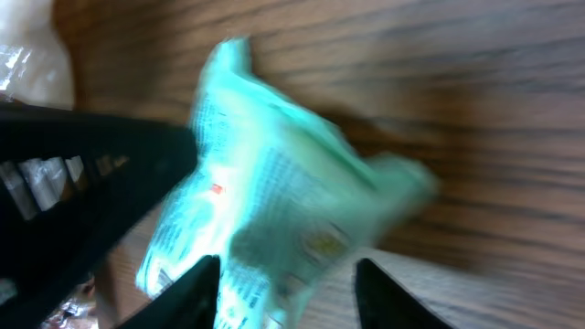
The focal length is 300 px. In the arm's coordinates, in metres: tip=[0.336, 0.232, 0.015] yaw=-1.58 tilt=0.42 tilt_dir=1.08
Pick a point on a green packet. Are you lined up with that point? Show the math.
Green packet: at (283, 202)
Spot straight below the gripper: (292, 268)
Offset right in the image ≈ -0.002 m
Offset up in the image ≈ 0.023 m
Image right, in the arm's axes = (cos(yaw), sin(yaw)) = (cos(-1.58), sin(-1.58)) = (-0.009, -1.000)
Image up, in the arm's axes = (-sin(yaw), cos(yaw)) = (1.000, -0.009)
Move = offset right × image right + offset up × image up = -0.002 × (-0.009, -1.000) + 0.023 × (1.000, -0.009) = (0.023, 0.002) m
Goal = tip + move = (0.336, 0.232) + (0.023, 0.002) = (0.359, 0.234) m
Length of the move = √(0.023² + 0.002²) = 0.023 m
Lined up (within 0.02 m)? 0.023 ≥ 0.02, so no
